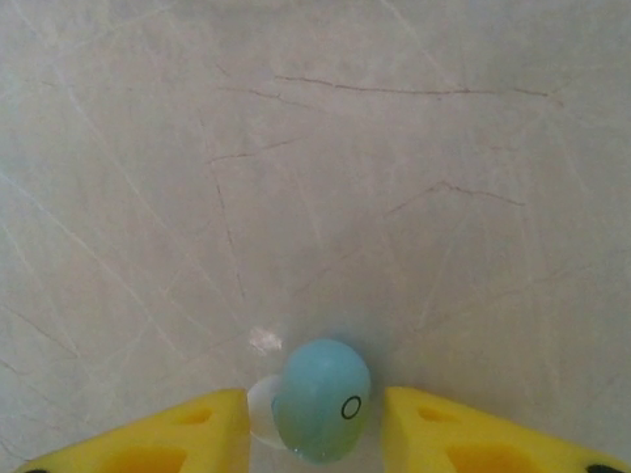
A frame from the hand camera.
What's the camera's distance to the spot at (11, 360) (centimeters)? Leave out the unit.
13
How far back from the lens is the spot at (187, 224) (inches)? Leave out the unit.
4
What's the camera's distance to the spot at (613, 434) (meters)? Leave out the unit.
0.08
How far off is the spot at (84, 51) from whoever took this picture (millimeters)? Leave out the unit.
100
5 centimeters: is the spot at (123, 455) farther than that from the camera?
yes
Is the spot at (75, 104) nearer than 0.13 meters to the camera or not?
yes
